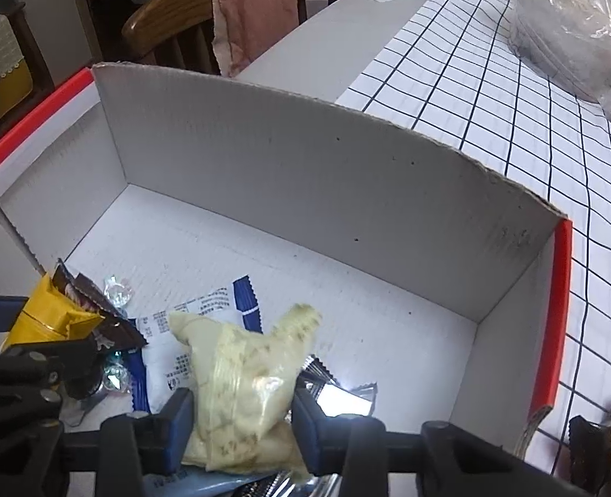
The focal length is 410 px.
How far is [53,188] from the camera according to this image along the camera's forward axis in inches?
8.52

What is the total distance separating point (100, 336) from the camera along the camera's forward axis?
0.181 m

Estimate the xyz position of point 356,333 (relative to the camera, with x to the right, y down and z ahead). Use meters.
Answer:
(0.030, 0.049, 0.234)

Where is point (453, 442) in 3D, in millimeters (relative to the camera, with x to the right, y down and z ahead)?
(35, 42, 80)

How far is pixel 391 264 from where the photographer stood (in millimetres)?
242

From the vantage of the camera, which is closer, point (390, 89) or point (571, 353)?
point (571, 353)

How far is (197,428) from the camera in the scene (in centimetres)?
12.3

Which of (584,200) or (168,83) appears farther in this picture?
(584,200)

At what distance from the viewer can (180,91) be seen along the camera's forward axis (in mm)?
208

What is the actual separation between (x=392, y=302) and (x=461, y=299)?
0.044 meters

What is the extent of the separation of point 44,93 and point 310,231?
1.791m

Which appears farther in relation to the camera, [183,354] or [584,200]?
[584,200]

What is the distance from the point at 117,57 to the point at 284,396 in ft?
7.545

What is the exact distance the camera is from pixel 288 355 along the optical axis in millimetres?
136

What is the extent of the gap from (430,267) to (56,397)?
0.643ft

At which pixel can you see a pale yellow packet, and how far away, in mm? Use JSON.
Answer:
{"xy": [241, 380], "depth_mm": 127}

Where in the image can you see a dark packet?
[604, 439]

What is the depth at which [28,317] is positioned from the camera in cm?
15.5

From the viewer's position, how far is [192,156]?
0.244 metres
